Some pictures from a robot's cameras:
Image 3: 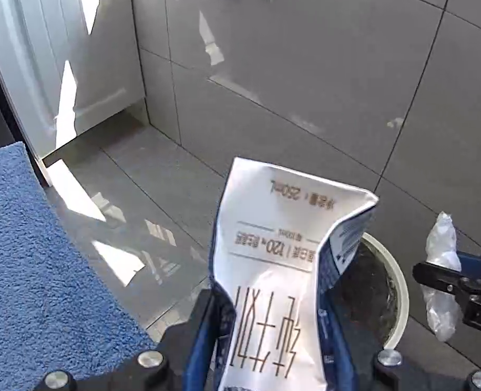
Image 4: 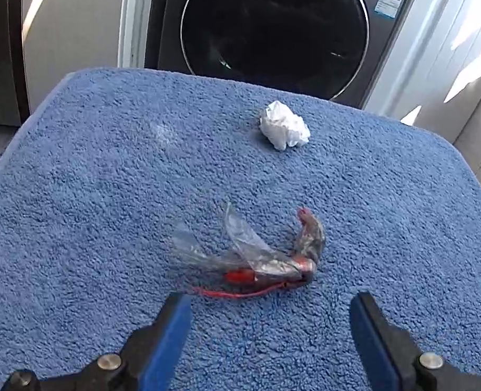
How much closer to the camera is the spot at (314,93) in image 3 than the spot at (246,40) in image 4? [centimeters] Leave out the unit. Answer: 23.6
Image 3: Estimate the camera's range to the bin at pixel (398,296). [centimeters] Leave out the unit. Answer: 42.2
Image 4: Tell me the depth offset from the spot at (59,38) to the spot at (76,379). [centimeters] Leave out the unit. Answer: -62.1
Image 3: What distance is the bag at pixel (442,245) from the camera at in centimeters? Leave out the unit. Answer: 22.1
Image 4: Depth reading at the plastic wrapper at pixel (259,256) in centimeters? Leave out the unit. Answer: 19.1
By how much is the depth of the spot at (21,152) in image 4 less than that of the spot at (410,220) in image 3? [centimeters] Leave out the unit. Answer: 26.6
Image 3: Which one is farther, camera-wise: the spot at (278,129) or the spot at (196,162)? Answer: spot at (196,162)
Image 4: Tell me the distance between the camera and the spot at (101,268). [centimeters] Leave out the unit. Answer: 19.3
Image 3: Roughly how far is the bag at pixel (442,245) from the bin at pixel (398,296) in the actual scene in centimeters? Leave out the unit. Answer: 23.9
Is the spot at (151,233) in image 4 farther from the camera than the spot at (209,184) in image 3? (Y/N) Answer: N
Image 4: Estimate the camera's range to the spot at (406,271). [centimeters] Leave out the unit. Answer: 24.0
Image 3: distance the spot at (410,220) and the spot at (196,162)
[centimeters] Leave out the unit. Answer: 65.2
